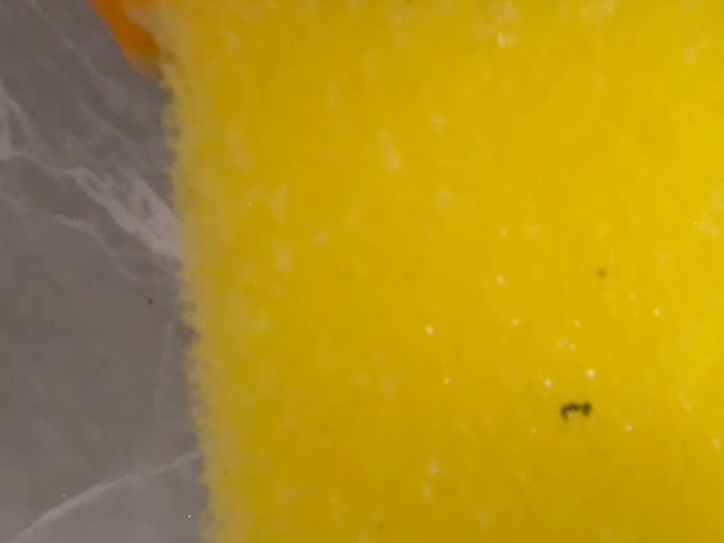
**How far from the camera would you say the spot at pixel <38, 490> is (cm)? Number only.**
13.9

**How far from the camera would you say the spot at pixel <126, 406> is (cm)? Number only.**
13.5

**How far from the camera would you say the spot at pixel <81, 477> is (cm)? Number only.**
13.7

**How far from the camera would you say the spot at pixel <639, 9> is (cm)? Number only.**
7.5

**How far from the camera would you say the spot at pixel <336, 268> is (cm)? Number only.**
8.1

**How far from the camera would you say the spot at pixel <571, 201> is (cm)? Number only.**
7.6

